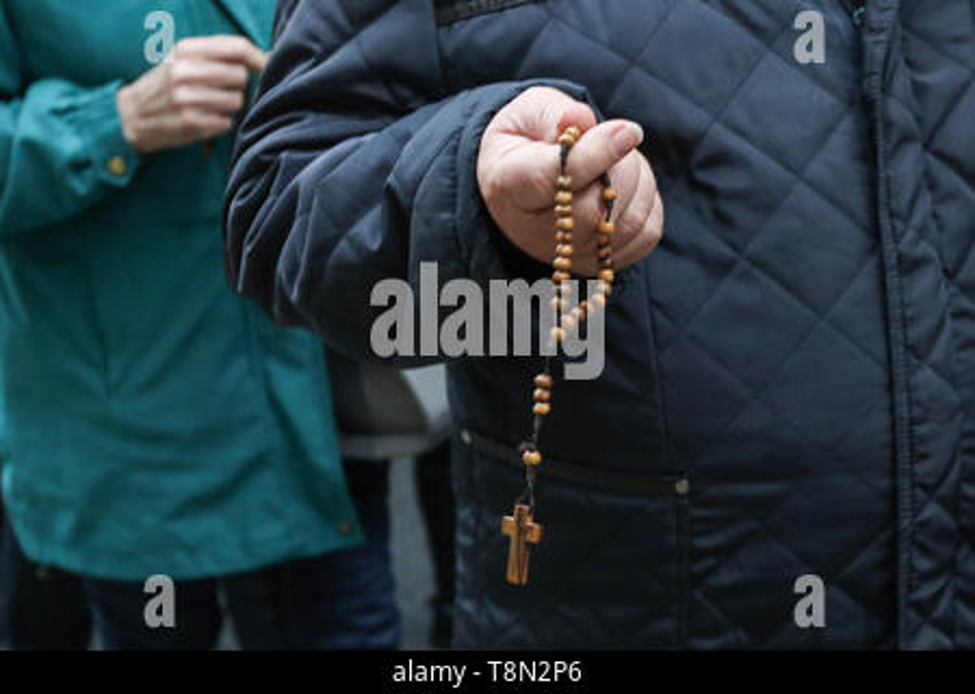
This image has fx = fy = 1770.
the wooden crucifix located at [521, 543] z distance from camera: 38 inches.
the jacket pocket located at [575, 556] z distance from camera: 41 inches.
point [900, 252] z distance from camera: 39 inches.
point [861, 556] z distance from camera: 40 inches.
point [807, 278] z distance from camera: 39 inches.
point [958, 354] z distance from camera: 40 inches.
